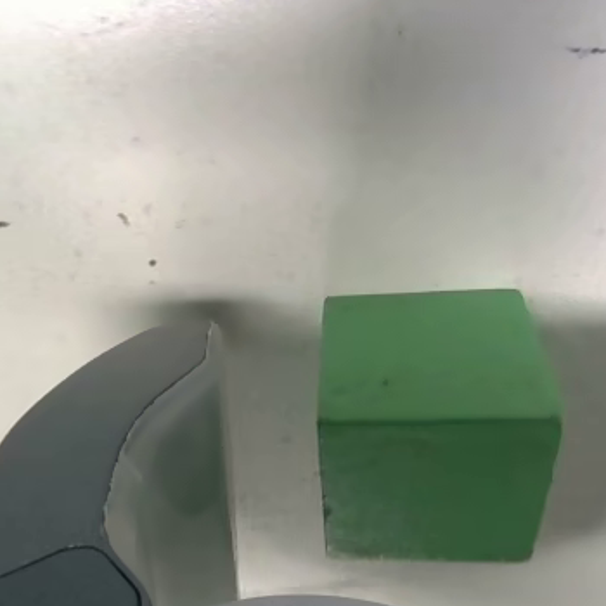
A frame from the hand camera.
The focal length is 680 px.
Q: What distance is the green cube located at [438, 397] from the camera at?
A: 0.12 m
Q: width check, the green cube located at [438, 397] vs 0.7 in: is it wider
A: Yes
